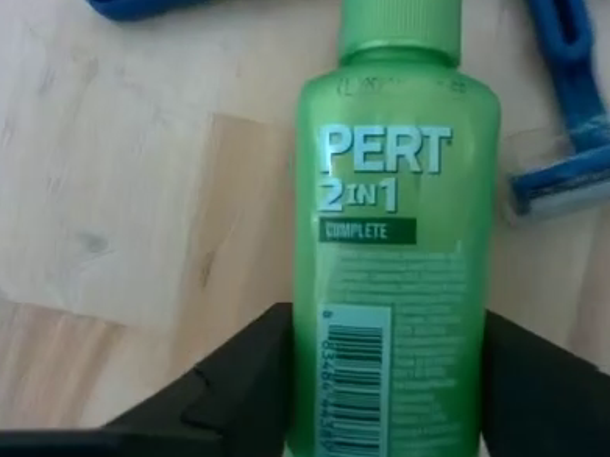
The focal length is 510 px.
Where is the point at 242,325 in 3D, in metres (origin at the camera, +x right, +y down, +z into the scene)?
(-0.014, 0.022, 0.118)

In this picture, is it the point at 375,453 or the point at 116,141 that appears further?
the point at 116,141

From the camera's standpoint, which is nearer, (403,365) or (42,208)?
(403,365)

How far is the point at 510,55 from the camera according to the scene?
0.380 ft

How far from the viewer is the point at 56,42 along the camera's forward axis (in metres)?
0.115

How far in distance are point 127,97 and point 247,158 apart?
30mm

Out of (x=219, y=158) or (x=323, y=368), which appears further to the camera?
(x=219, y=158)

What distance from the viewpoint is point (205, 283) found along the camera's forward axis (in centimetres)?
11.8

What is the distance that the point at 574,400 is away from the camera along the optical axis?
0.064 m

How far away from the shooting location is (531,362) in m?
0.076

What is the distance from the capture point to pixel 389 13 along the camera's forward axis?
0.084 metres

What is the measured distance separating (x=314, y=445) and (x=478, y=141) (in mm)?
56

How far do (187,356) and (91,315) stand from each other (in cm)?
2.4

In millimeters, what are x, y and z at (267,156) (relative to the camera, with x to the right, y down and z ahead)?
(-8, -16, 117)

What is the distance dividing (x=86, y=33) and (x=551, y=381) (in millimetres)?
115

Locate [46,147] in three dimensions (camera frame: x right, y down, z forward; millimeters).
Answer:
(-57, -18, 115)

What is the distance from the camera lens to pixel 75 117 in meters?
0.115

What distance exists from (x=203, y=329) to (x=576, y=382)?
0.260ft

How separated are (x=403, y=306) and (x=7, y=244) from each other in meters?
0.090

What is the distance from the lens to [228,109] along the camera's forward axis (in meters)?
0.116

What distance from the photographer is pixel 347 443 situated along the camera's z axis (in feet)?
0.262
